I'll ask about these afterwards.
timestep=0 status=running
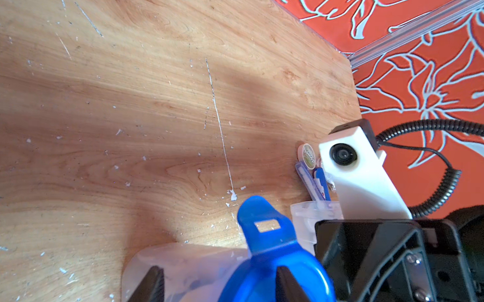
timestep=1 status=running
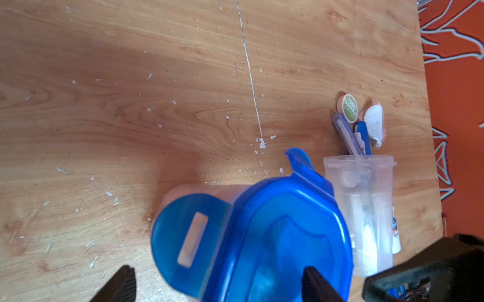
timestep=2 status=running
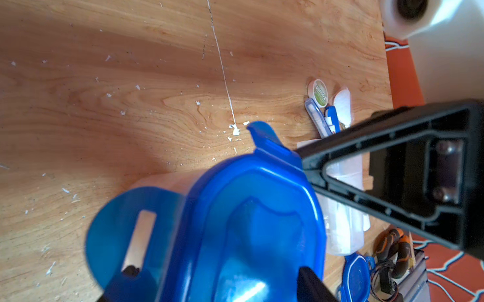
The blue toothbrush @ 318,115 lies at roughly 367mm from the camera.
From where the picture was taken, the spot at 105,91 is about 183mm away.
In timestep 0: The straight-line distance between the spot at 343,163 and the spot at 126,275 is 194mm.
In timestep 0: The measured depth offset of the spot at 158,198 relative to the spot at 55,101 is 43mm.
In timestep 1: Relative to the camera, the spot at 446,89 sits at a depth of 641mm.
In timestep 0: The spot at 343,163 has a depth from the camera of 185mm.
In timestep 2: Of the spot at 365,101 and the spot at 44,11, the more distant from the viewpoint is the spot at 365,101.
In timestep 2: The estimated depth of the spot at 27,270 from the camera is 140mm.
